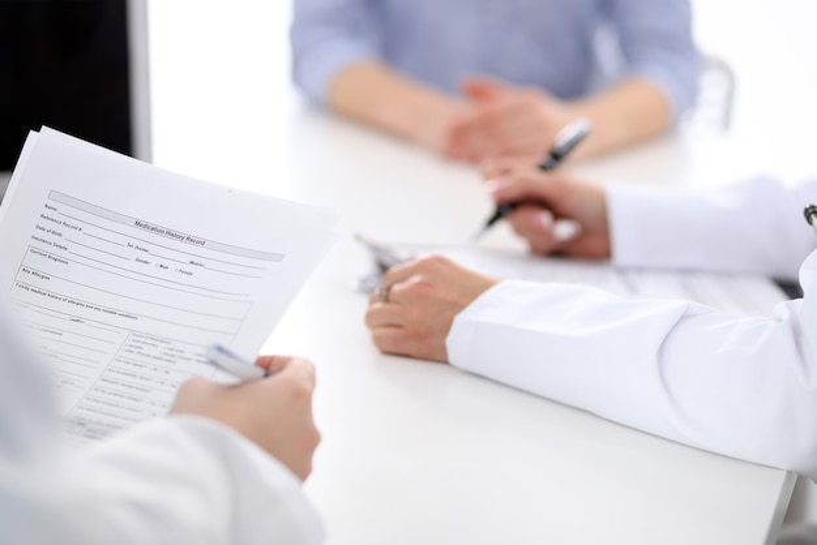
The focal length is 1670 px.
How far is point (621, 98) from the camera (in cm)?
148.1
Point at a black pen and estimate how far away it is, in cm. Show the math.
Pixel: (546, 163)
Endpoints: (475, 239), (586, 120)
Apparent span = sqrt((586 - 475)^2 + (239 - 120)^2) = 163 px
Actual span: about 12.5 cm
Depth = focal length * actual span / apparent span = 1670 * 12.5 / 163 = 128.1 cm
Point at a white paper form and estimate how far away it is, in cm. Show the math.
Pixel: (627, 278)
Endpoints: (402, 247), (786, 299)
Apparent span = sqrt((786 - 402)^2 + (299 - 247)^2) = 388 px
Actual span: about 25.9 cm
Depth = focal length * actual span / apparent span = 1670 * 25.9 / 388 = 111.5 cm
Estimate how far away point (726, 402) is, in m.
0.908
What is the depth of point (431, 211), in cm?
124.6
